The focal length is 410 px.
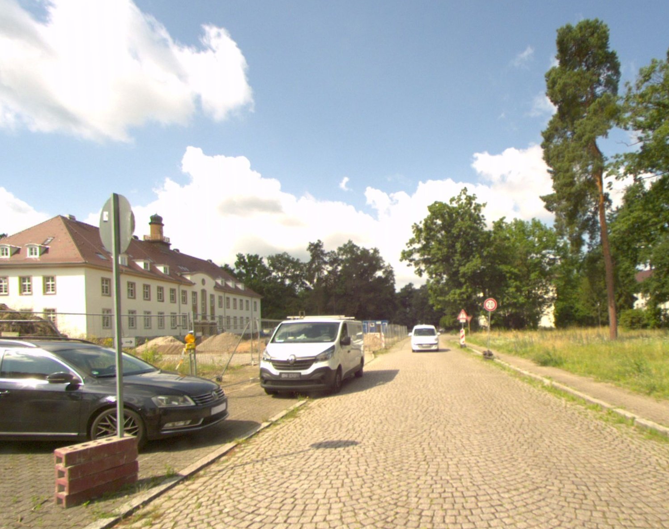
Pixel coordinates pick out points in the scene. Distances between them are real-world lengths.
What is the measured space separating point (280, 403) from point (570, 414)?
21.5ft

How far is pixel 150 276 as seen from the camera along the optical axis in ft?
207

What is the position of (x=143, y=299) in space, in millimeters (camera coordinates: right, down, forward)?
(-24668, 5168, 61747)

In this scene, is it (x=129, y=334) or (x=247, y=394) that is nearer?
(x=247, y=394)

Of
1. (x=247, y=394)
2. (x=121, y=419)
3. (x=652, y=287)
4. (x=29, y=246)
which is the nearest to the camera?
(x=121, y=419)

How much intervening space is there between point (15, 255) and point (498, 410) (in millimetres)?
61972

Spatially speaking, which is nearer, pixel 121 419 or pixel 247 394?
pixel 121 419

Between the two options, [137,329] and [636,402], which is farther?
[137,329]

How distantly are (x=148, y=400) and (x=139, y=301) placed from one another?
59.6 metres

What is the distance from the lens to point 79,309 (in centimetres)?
5259

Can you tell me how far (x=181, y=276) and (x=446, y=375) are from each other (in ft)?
216

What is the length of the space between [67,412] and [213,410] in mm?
1675

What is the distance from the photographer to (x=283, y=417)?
8139 mm

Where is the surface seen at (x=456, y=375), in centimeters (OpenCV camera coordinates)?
(411, 360, 1261)

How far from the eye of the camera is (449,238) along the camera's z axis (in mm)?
47244

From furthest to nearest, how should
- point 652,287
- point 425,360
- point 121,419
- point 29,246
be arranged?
point 29,246, point 652,287, point 425,360, point 121,419

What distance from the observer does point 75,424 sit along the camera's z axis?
5675mm

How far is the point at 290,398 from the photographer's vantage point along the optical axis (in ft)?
34.6

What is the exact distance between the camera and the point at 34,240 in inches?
2285

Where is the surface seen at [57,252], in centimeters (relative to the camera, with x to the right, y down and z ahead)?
(-3057, -72, 5538)

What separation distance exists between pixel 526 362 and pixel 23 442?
1565 centimetres

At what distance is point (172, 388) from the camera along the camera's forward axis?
6548mm

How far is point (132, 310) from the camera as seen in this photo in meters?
59.8
